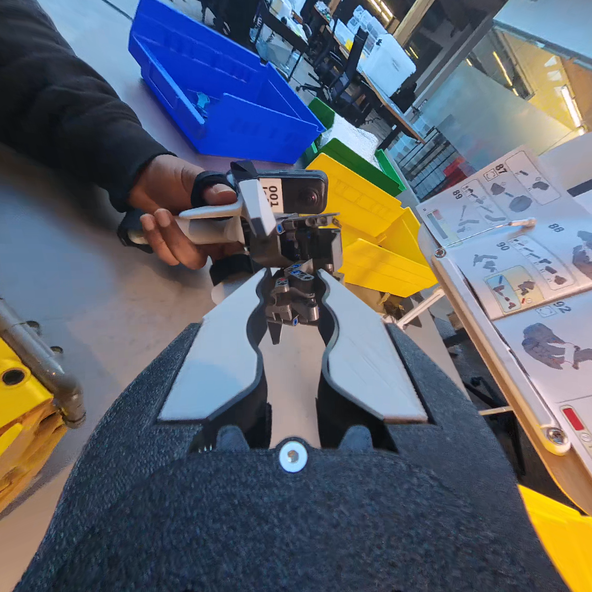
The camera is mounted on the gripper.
Query: which one is more distant point x=525, y=134 or point x=206, y=339
Result: point x=525, y=134
Query: What's the distance from my viewpoint to point x=85, y=401, in cm? Roughly is fine. Number only.
Result: 18
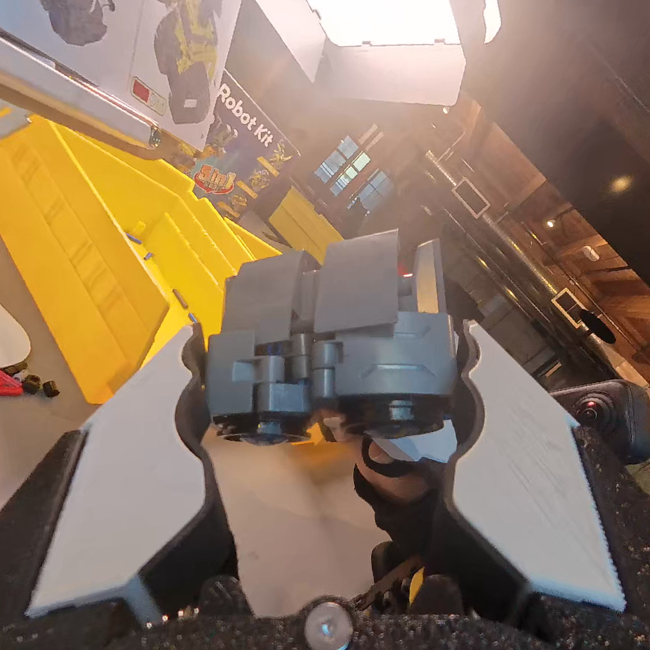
Query: which one is more distant point x=28, y=418 or point x=393, y=403
Result: point x=28, y=418
Query: What's the distance from my viewpoint to point x=304, y=28, in cm? Roughly is fine. Number only.
Result: 64
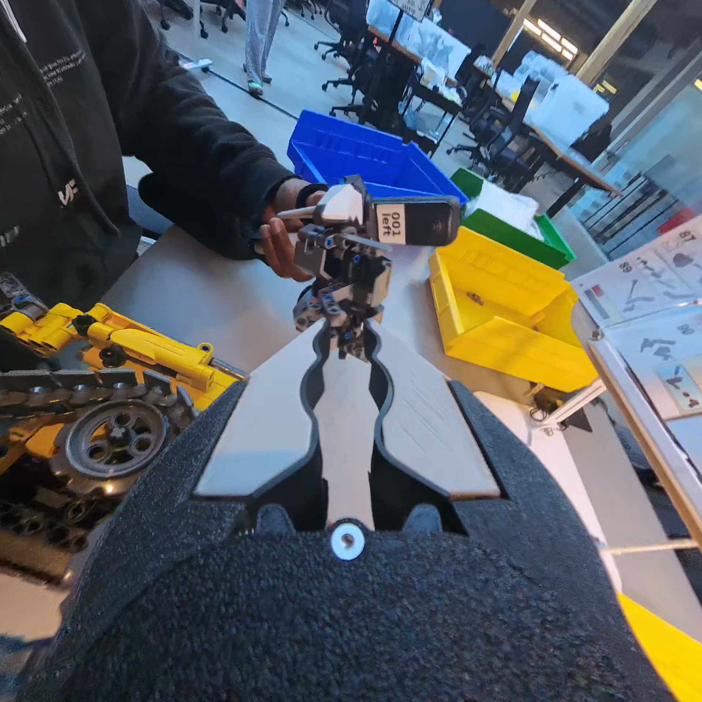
Query: which one is more distant point x=552, y=152 or point x=482, y=245
Result: point x=552, y=152
Query: What's the distance from my viewpoint to point x=695, y=629, in cm? Roughly is fine. Number only.
Result: 34
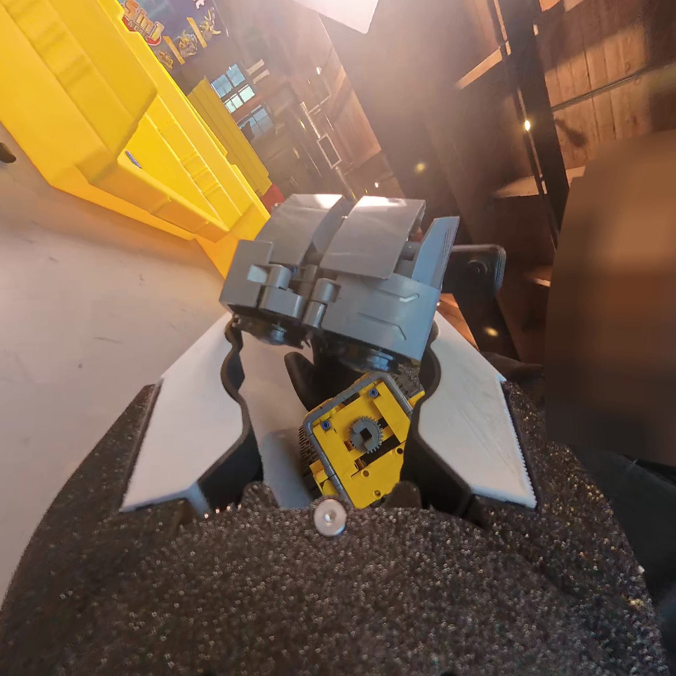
Query: which one is more distant point x=657, y=508 or point x=340, y=18
Result: point x=340, y=18
Query: What's the distance from my viewpoint to point x=488, y=507, in cm? Roughly is fine. Number only.
Result: 6
